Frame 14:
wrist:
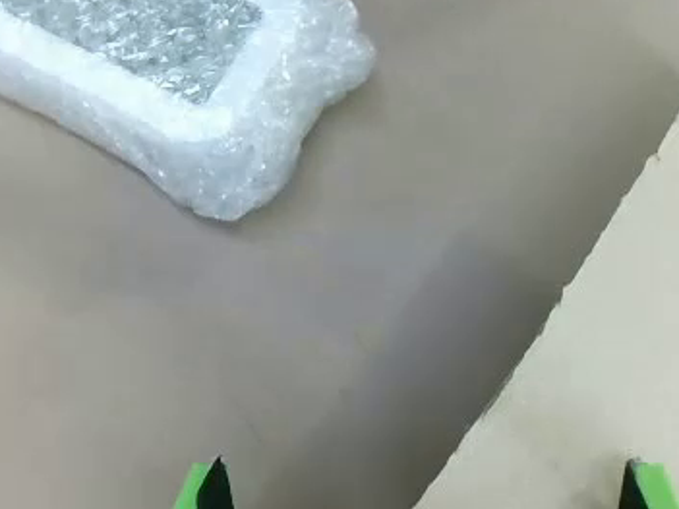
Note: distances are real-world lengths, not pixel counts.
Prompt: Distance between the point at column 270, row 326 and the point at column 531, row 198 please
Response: 11.2 cm.

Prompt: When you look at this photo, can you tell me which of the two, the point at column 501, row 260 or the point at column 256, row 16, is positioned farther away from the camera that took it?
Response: The point at column 501, row 260.

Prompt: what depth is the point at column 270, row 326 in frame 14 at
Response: 25.4 cm.

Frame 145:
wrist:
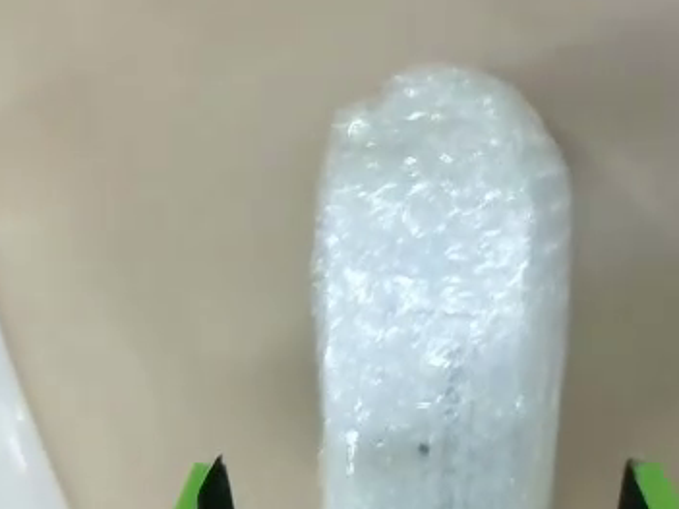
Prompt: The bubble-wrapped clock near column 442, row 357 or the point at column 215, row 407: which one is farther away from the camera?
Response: The point at column 215, row 407.

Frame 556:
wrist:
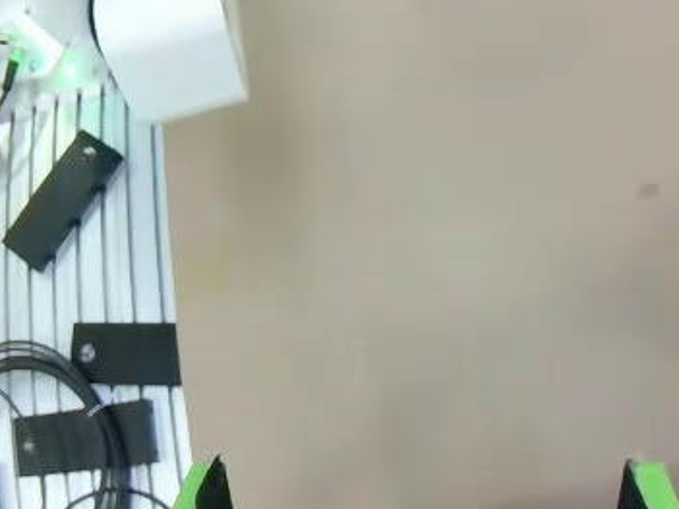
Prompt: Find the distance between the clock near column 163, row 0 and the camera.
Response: 23.3 cm.

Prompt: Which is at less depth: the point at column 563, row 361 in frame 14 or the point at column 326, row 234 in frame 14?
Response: The point at column 563, row 361 in frame 14.

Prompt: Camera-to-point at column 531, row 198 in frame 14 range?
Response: 26.7 cm.

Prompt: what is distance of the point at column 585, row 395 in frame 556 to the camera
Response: 44.3 cm.

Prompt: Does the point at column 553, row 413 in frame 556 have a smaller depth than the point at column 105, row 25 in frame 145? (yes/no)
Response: No.

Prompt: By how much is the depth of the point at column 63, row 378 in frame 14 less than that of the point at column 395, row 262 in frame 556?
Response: 24.3 cm.

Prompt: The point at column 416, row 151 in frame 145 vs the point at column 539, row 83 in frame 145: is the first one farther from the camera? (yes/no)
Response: No.

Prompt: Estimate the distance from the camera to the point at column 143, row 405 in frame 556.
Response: 62.8 cm.

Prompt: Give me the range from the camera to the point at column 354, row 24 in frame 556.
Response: 55.6 cm.

